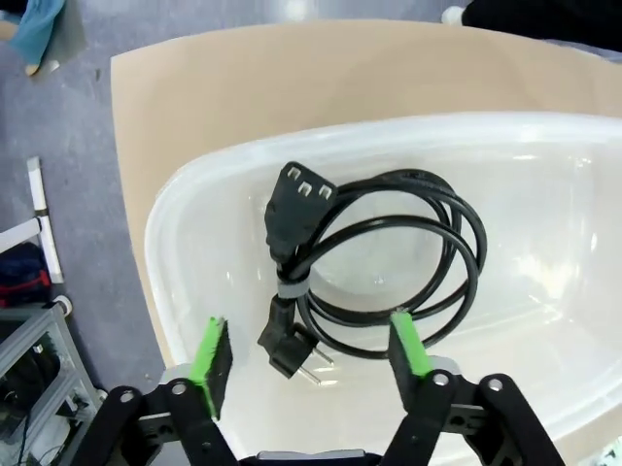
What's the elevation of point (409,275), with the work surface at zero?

0.0cm

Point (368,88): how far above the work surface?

0.0cm

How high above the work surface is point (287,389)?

2.3cm

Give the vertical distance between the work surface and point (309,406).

3.5cm

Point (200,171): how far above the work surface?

11.4cm

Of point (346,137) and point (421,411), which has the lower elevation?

point (346,137)

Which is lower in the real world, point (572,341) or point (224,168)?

point (572,341)

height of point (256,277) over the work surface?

2.0cm

